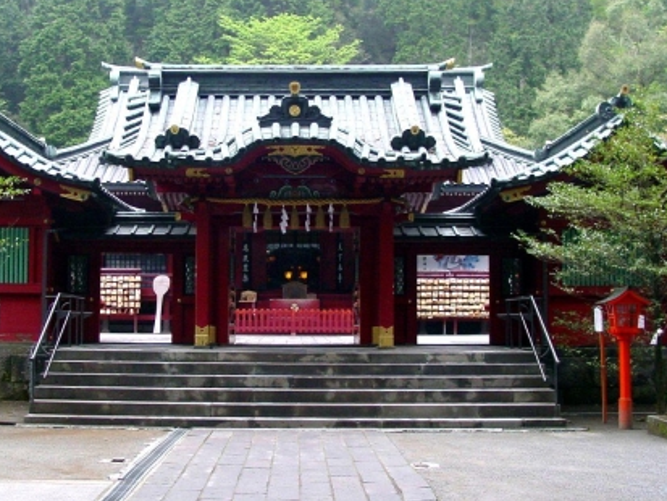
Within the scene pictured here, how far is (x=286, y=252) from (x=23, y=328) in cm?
835

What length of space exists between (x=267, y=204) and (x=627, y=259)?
19.7 ft

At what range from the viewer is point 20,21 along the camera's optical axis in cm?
4913

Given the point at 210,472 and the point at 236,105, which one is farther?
the point at 236,105

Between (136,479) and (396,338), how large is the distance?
961 centimetres

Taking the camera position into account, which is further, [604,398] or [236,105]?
[236,105]

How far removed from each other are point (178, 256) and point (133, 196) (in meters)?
1.70

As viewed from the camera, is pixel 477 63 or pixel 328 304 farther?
pixel 477 63

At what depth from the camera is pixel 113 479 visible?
28.8 feet

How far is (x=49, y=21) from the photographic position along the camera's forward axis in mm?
45755

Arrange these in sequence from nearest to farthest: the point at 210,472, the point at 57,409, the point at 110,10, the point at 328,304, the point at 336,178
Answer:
1. the point at 210,472
2. the point at 57,409
3. the point at 336,178
4. the point at 328,304
5. the point at 110,10

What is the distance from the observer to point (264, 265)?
2309cm

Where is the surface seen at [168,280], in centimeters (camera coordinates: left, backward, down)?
(337, -1821, 61)

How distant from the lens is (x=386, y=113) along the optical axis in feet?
59.4

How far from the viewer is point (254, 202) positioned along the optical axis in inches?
616

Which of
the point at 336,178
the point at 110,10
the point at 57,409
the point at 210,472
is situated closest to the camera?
the point at 210,472

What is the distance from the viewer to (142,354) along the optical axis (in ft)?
48.1

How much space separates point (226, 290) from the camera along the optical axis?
52.5ft

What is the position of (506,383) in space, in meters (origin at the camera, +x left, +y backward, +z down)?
(-2.70, -14.25, 2.09)

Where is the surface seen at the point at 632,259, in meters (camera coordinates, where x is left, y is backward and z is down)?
(-4.56, -14.00, 0.13)

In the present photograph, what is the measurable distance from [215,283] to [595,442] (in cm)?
709

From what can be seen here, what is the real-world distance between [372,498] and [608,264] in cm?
744

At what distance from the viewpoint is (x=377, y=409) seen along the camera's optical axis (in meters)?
13.6
